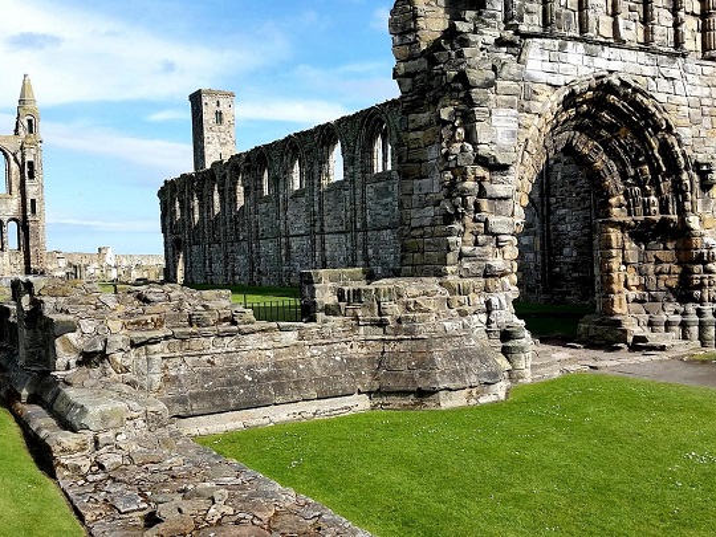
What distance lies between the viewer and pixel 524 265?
1004 inches

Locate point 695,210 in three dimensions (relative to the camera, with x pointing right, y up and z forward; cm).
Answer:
(683, 118, 1544)

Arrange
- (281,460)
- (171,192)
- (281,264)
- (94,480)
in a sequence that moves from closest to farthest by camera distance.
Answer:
(94,480)
(281,460)
(281,264)
(171,192)

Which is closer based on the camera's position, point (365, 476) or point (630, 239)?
point (365, 476)

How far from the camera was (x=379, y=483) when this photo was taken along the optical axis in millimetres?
7029

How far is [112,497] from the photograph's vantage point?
598cm

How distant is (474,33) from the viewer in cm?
1244

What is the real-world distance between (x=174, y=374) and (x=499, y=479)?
398 cm

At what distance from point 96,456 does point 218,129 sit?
210ft

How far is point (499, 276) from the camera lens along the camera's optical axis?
486 inches

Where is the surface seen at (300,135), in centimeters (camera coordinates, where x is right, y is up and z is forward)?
(-292, 672, 3902)

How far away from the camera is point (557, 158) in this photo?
78.7ft

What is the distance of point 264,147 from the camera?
43.3 metres

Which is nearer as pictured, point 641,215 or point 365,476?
point 365,476

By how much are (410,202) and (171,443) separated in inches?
290

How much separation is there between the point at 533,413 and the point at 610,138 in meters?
7.66

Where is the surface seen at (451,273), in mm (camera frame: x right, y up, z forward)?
(1512, -86, 12400)

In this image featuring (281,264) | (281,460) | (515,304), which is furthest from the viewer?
(281,264)

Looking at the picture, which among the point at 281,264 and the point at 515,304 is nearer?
the point at 515,304

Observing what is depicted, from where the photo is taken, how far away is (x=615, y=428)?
8915 millimetres

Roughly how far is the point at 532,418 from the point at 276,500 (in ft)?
15.4

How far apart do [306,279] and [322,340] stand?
123 centimetres

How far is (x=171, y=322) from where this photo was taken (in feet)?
32.6
